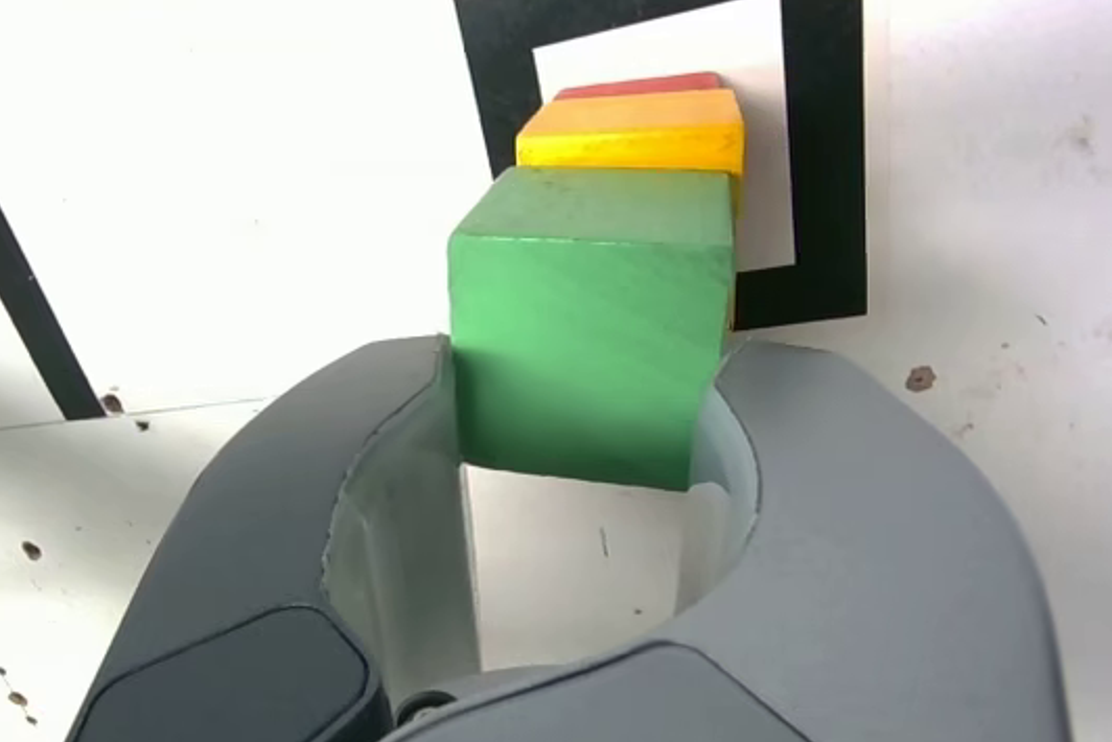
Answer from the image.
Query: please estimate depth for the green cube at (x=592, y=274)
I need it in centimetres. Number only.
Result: 10.5
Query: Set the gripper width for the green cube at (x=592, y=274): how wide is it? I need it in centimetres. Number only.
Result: 3.6
